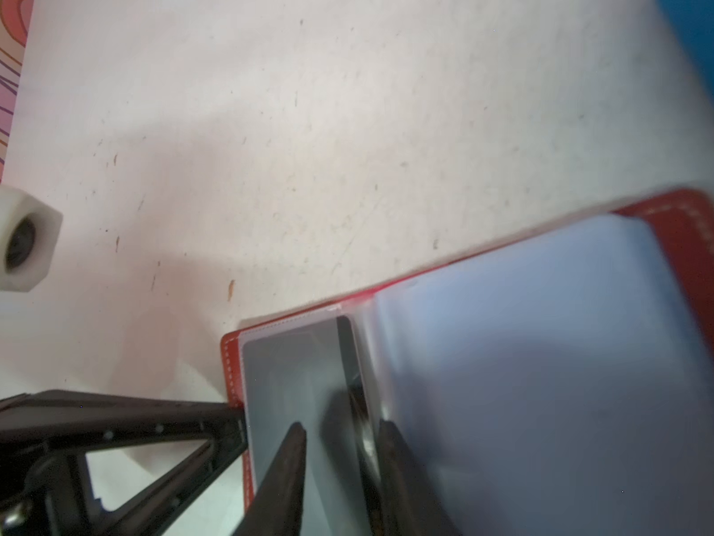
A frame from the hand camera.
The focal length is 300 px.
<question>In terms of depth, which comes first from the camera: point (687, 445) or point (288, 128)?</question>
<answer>It looks like point (687, 445) is nearer.</answer>
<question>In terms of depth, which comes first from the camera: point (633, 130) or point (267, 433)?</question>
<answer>It looks like point (633, 130) is nearer.</answer>
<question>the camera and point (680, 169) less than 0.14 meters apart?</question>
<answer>yes</answer>
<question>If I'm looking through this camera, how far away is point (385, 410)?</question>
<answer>I'd say 0.10 meters.</answer>
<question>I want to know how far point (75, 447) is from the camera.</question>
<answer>Estimated at 0.09 meters.</answer>
